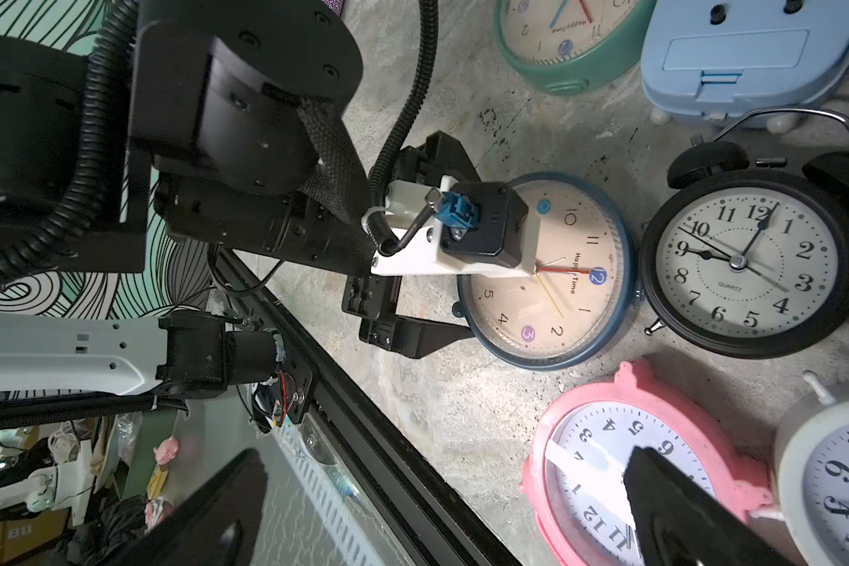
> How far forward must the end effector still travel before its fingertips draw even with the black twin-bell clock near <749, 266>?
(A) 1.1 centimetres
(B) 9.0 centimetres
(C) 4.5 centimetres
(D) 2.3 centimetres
B
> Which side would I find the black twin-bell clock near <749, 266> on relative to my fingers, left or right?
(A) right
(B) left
A
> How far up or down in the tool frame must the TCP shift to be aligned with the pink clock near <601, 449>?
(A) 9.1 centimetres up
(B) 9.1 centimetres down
B
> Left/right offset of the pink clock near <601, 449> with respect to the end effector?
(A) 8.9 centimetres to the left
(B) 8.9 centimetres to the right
B
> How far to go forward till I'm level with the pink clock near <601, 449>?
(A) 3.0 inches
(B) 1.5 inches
A
